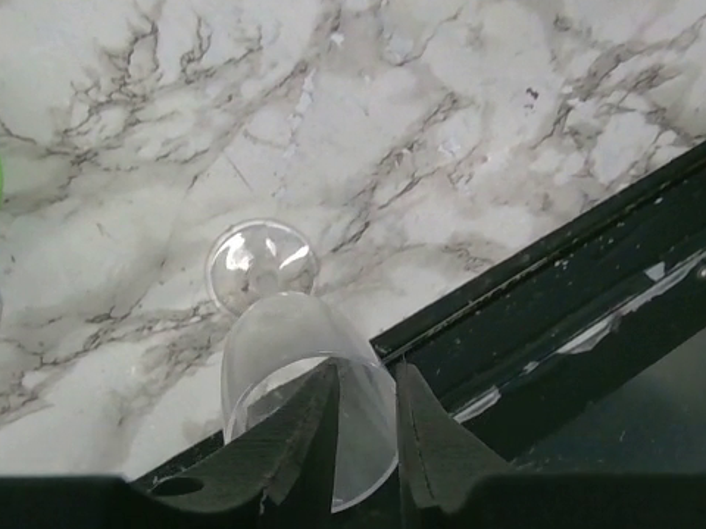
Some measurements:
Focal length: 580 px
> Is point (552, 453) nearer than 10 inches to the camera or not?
no
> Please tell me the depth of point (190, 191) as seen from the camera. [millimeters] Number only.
346
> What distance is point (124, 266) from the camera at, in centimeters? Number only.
34.6
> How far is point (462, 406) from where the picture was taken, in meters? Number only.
0.415
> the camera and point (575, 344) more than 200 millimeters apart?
yes
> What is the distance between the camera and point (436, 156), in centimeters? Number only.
37.4
